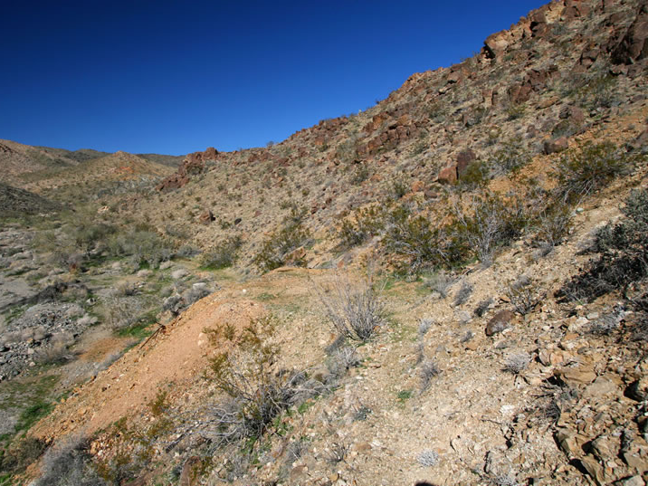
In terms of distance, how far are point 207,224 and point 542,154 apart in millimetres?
16885

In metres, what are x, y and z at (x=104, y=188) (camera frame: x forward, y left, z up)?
(34.18, 24.68, 6.10)

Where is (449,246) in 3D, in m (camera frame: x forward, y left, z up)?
(6.72, -2.61, -0.07)

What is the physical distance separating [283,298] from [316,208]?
7.87 meters

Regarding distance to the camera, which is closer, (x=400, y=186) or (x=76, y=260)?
(x=400, y=186)

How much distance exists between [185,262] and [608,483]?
15672mm

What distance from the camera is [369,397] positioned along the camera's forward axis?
3388mm

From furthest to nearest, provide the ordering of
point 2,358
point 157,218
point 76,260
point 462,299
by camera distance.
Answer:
point 157,218
point 76,260
point 2,358
point 462,299

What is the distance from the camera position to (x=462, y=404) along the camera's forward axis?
2846 millimetres

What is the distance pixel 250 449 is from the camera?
11.0 feet

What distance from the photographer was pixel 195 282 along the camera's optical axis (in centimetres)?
1199

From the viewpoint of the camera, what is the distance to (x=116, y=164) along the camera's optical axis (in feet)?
132

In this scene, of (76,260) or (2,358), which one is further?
(76,260)

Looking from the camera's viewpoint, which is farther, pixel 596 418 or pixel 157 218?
pixel 157 218

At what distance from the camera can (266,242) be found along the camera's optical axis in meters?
12.5

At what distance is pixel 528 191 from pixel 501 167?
2.52 metres

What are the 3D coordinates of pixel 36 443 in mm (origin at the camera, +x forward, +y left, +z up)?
(4579, 4368, -3032)

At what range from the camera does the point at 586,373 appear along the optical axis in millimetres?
2491

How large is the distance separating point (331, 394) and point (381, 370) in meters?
0.67

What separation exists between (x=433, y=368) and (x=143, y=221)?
24380 mm

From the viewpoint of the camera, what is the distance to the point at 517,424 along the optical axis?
242 centimetres

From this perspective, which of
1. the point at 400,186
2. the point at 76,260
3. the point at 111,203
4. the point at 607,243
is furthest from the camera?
the point at 111,203

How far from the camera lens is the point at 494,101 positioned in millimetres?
14263
